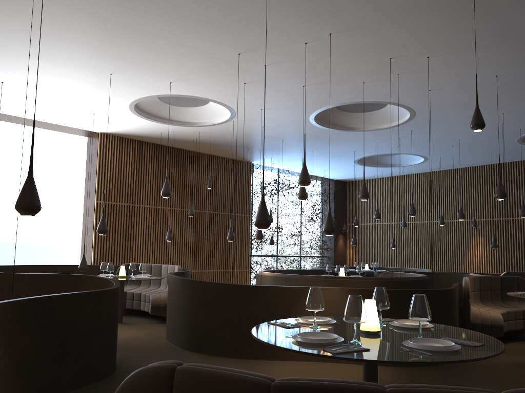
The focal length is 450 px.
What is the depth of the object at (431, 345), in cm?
273.8
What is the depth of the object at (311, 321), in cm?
362.9
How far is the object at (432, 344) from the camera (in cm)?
273.9
